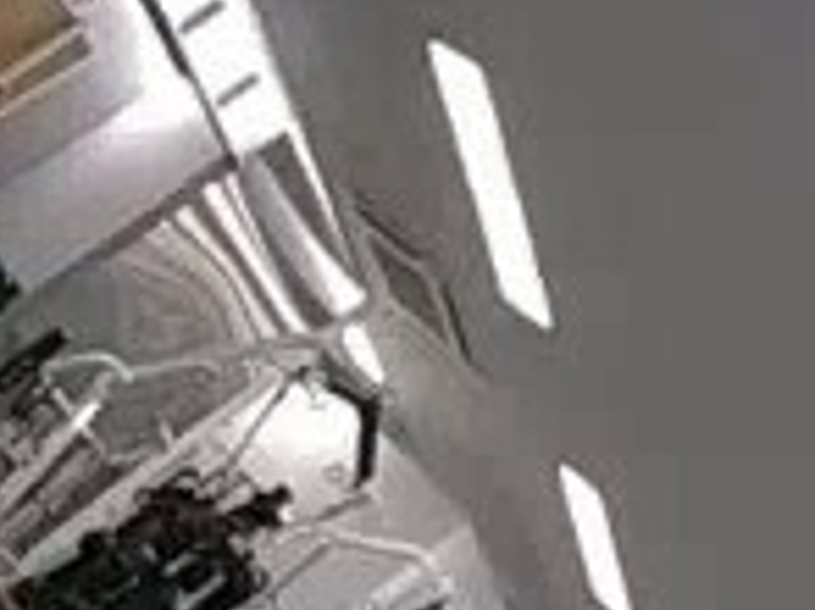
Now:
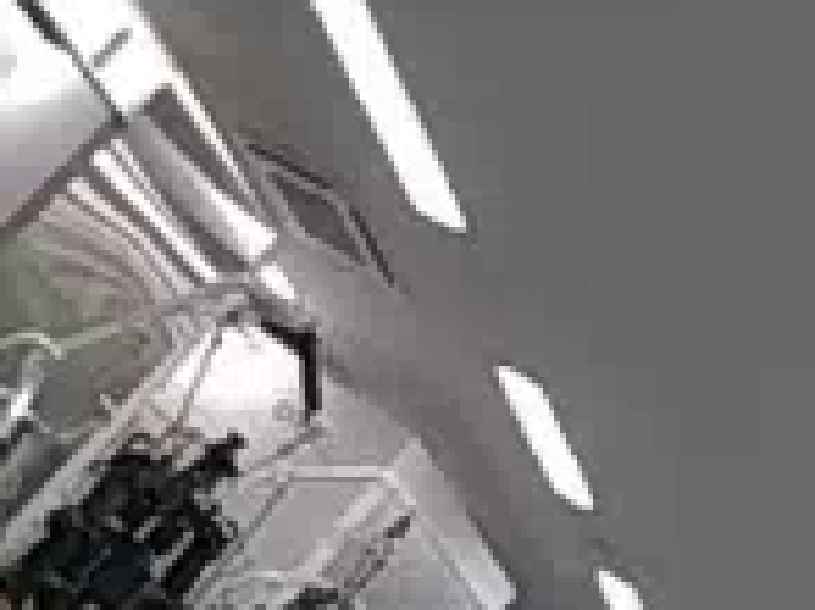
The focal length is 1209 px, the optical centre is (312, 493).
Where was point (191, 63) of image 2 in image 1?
[312, 119]
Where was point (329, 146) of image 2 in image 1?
[431, 223]
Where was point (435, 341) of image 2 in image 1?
[503, 430]
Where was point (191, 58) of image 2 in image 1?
[313, 114]
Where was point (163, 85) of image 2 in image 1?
[281, 134]
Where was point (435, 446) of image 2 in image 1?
[484, 537]
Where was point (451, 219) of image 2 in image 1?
[538, 315]
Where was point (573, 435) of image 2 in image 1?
[623, 547]
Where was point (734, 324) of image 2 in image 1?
[800, 469]
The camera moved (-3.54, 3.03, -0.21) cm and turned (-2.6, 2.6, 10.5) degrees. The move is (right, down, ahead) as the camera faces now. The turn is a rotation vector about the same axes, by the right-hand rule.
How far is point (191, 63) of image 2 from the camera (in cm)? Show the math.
In image 1: (312, 119)
Lens distortion: small
Corrected for the turn = (312, 119) rotated by (2.6, -2.6, -10.5) degrees = (183, 69)
Parallax in x = 183 - 191 = -8 px, too small to triangulate
Depth ≈ 551.0 cm
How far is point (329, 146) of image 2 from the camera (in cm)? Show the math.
In image 1: (431, 223)
Lens distortion: small
Corrected for the turn = (431, 223) rotated by (2.6, -2.6, -10.5) degrees = (321, 153)
Parallax in x = 321 - 329 = -8 px, too small to triangulate
Depth ≈ 509.3 cm
